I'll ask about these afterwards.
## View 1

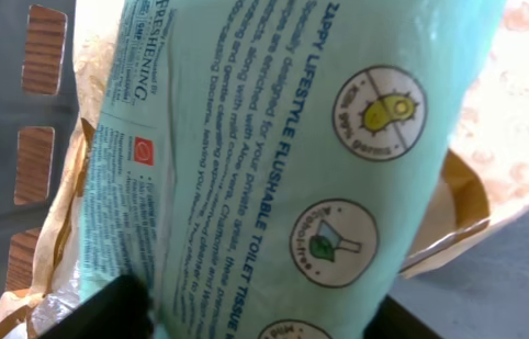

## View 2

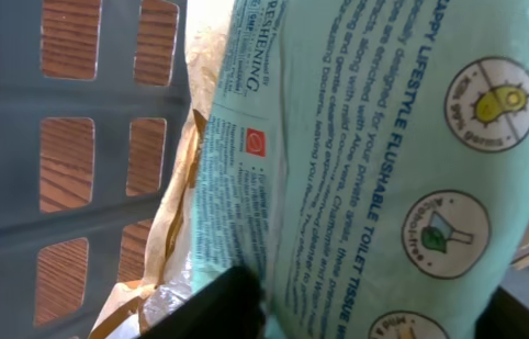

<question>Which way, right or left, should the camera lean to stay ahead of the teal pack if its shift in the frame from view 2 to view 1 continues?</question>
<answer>left</answer>
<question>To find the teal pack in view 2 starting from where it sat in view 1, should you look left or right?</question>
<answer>right</answer>
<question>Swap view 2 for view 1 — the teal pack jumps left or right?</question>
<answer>left</answer>
